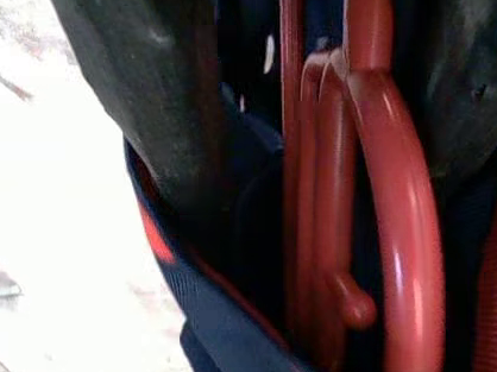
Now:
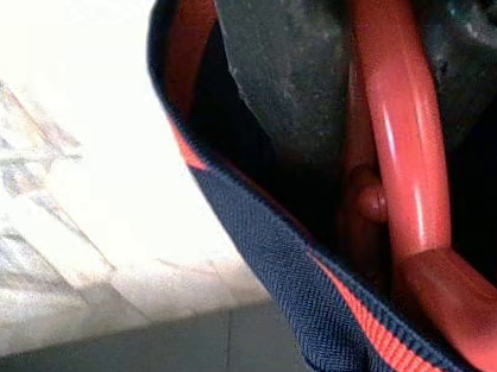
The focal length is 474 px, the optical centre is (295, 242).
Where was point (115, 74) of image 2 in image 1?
[49, 203]
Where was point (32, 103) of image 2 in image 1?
out of view
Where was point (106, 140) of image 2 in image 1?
[43, 274]
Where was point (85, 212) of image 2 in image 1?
[23, 359]
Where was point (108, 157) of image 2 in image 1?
[47, 292]
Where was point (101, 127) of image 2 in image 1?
[37, 261]
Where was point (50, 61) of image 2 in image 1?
out of view
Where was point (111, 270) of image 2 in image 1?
out of view
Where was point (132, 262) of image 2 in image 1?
out of view
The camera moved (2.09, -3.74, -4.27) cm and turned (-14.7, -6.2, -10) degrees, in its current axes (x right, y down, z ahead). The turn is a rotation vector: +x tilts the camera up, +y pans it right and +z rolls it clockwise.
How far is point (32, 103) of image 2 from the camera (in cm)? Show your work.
In image 1: out of view, so can't triangulate
Depth ≈ 86.1 cm
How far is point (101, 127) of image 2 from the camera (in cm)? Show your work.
In image 1: (37, 261)
Lens distortion: small
Without the rotation = (37, 261) rotated by (14.7, 6.2, 10) degrees = (104, 100)
Disparity in y = 100 − 127 = -27 px
Pixels from centre = 100 − 242 = -142 px
Depth = (focal length × move down − pixels from centre × move ahead) ÷ disparity = (474 × (-3.74) − (-142) × (-4.27)) ÷ (-27) = (-1772.76 − 606.34) ÷ (-27) = -2379.1 ÷ (-27) = 88.1 cm
